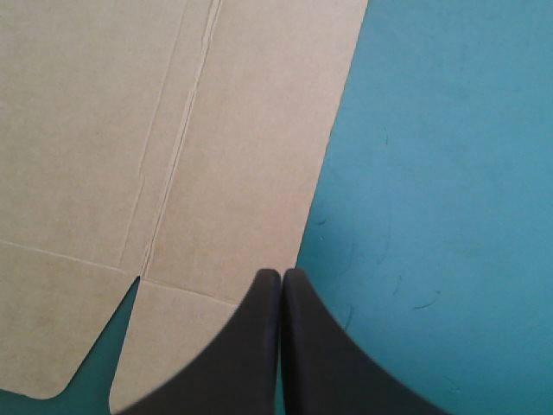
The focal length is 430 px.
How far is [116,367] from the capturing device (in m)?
0.28

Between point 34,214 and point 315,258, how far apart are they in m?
0.19

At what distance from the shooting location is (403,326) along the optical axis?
27.8cm

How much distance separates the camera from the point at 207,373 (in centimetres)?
7.0

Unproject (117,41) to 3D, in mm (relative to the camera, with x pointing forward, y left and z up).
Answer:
(293, 108, 99)

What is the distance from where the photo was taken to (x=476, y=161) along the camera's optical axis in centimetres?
28.2

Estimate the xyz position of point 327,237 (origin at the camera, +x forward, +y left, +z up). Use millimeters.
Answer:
(283, -34, -33)

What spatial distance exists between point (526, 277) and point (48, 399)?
0.32 meters

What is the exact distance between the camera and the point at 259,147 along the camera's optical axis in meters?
0.29

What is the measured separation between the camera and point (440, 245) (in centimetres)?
28.0

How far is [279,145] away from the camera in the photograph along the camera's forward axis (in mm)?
286

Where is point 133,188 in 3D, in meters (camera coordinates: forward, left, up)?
(0.288, 0.095, -0.001)

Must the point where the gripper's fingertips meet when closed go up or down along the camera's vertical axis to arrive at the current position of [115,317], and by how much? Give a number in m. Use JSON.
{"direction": "down", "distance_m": 0.054}

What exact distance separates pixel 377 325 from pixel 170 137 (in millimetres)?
185

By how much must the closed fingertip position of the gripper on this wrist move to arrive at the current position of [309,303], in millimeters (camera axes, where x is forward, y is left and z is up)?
(-25, -6, 6)

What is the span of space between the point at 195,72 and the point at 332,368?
0.25 metres

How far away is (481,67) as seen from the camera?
0.28 metres

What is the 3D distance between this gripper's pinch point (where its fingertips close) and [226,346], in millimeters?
44

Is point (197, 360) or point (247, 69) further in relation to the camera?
point (247, 69)

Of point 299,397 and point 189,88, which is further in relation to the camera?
point 189,88

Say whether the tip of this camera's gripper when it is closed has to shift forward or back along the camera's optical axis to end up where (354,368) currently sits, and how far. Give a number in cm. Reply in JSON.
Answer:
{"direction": "back", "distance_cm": 4.9}

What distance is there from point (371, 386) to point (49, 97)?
297 mm

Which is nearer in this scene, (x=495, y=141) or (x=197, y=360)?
(x=197, y=360)

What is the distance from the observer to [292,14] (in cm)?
29.0

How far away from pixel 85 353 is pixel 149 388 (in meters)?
0.05
